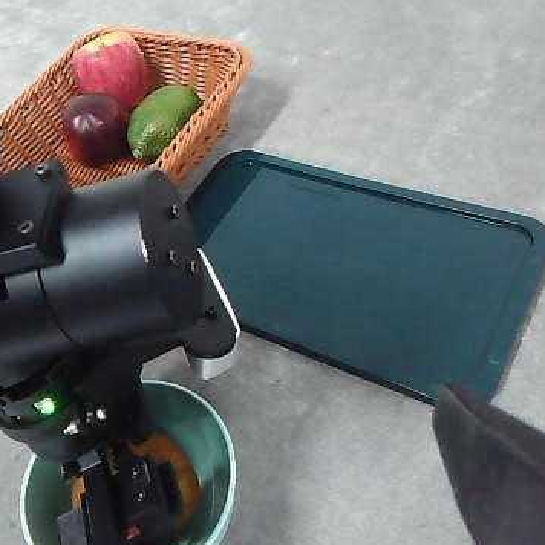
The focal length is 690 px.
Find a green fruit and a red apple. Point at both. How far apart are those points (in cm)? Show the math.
Green fruit: at (166, 109), depth ≈ 58.3 cm
Red apple: at (109, 63), depth ≈ 62.8 cm
Gap in the image plane ≈ 7.3 cm
Depth gap = 62.8 - 58.3 = 4.5 cm
Distance = √(gap in the image plane² + depth gap²) = √(7.3² + 4.5²) = 8.6 cm
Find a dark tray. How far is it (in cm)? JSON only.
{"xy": [404, 288], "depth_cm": 47.7}
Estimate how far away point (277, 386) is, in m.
0.45
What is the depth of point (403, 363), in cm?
44.0
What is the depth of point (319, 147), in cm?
59.7
